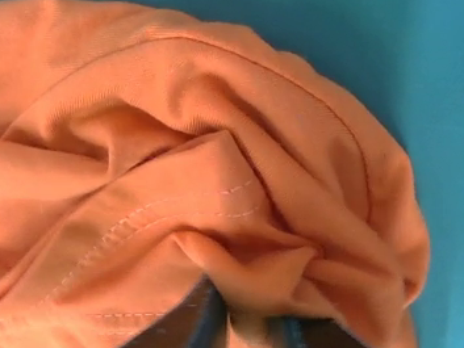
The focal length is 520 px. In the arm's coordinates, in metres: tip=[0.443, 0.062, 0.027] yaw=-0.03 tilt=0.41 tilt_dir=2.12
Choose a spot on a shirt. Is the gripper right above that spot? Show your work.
Shirt: pixel (145, 187)
Where the gripper would land: (257, 251)
Gap right in the image ≈ -0.024 m
Gap up in the image ≈ 0.030 m
Image right, in the arm's axes = (cos(yaw), sin(yaw)) = (cos(-0.03), sin(-0.03)) = (1.000, -0.030)
Image up, in the arm's axes = (-sin(yaw), cos(yaw)) = (0.030, 1.000)
Move = gap right * image right + gap up * image up = -0.024 * (1.000, -0.030) + 0.030 * (0.030, 1.000) = (-0.023, 0.031) m
Target = tip + move = (0.443, 0.062) + (-0.023, 0.031) = (0.420, 0.093) m
Distance to move = sqrt((-0.023)^2 + 0.031^2) = 0.039 m
Lined up (within 0.02 m)? 0.039 >= 0.02, so no
